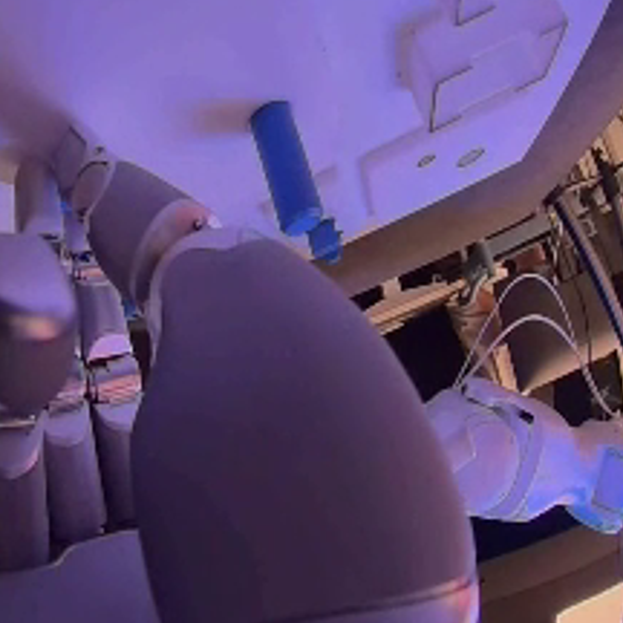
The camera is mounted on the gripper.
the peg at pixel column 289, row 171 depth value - 131 millimeters
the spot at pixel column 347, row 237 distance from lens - 365 millimeters
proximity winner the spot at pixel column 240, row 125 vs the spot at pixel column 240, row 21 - The spot at pixel column 240, row 21
